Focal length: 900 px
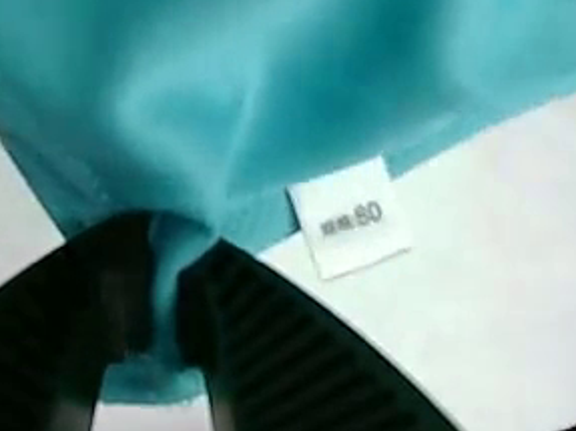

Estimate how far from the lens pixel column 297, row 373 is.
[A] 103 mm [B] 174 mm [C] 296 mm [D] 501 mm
[A] 103 mm
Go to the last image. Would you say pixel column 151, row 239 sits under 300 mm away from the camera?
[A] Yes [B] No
[A] Yes
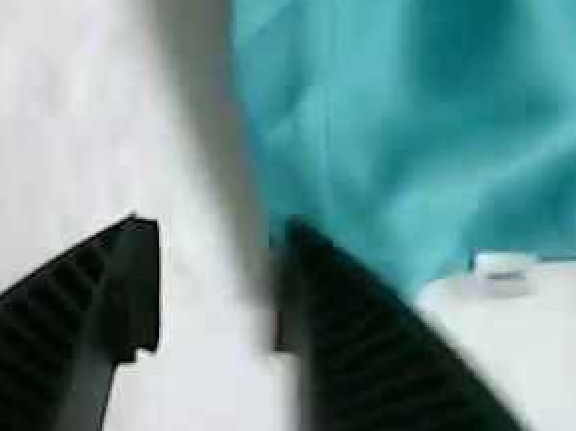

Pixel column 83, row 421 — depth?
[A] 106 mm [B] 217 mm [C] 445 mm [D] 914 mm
[A] 106 mm
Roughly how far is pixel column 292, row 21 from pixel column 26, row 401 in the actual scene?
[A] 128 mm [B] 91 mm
[A] 128 mm
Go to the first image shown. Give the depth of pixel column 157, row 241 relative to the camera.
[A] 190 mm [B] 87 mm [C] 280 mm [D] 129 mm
[D] 129 mm
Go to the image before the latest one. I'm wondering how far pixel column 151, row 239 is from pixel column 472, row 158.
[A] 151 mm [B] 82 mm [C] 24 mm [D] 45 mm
[B] 82 mm
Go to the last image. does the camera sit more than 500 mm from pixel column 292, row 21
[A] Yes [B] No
[B] No
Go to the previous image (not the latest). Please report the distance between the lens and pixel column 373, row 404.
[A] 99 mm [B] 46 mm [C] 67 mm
[A] 99 mm
